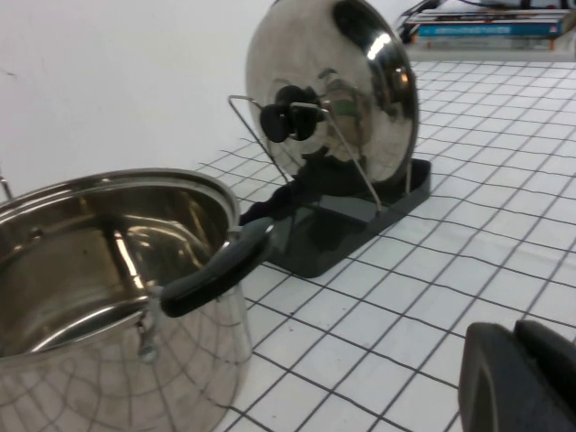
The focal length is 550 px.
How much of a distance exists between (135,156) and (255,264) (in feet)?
1.616

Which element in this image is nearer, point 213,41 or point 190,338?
point 190,338

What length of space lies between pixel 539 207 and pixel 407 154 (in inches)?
7.12

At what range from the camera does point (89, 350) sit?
0.979 feet

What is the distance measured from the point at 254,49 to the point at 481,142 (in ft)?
1.242

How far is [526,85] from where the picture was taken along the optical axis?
970 mm

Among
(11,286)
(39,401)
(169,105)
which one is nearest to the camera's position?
(39,401)

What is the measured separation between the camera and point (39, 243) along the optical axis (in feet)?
1.528

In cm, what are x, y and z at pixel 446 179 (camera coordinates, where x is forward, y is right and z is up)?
(68.5, 19.5, 4.5)

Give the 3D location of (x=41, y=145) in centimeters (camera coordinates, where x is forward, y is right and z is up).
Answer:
(62.3, -27.5, 7.8)

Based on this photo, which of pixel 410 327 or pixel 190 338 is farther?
pixel 410 327

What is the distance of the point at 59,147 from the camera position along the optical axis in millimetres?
642

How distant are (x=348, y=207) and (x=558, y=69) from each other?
25.38 inches

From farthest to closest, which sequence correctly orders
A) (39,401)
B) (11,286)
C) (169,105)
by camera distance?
(169,105) > (11,286) > (39,401)

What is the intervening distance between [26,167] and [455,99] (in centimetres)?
68.5

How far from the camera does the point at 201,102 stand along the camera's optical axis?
79.6cm

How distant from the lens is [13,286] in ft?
1.487

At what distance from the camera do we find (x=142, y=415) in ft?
1.118

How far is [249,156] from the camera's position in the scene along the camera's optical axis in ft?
2.760

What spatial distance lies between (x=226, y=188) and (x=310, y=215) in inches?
9.34

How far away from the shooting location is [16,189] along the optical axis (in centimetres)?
61.4

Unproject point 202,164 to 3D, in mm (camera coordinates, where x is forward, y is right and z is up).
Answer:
(827, -127, 77)

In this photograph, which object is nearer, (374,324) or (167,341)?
(167,341)
